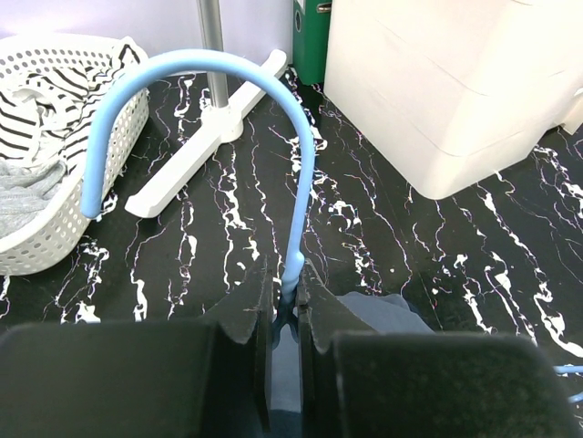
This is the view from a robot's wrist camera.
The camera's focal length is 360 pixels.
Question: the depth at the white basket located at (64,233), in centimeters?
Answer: about 36.7 cm

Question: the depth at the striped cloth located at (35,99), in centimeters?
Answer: about 47.1 cm

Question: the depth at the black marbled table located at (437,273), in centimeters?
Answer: about 39.0 cm

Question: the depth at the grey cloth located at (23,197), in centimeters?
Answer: about 36.9 cm

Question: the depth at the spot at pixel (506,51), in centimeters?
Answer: about 28.9 cm

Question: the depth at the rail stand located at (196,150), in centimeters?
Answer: about 46.0 cm

